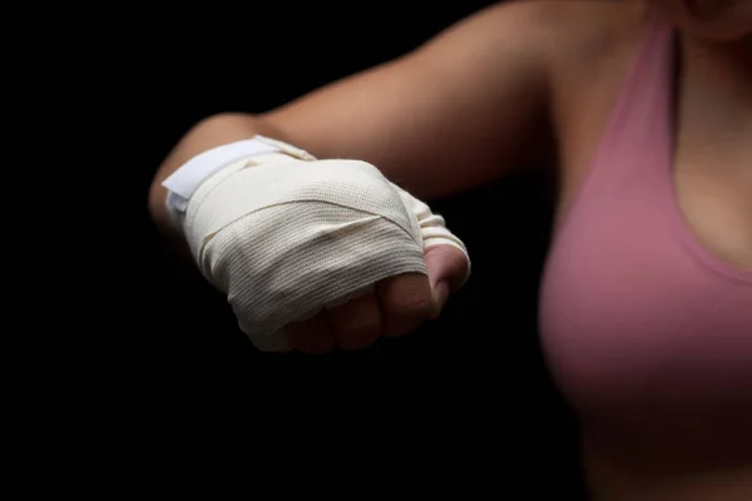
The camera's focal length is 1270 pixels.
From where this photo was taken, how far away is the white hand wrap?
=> 534 millimeters
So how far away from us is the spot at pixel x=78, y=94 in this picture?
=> 766 millimeters
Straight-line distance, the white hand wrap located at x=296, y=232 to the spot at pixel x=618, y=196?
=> 246 millimeters
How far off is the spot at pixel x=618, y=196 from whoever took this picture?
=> 711 millimeters
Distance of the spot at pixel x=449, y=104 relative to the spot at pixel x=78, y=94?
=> 224 millimeters
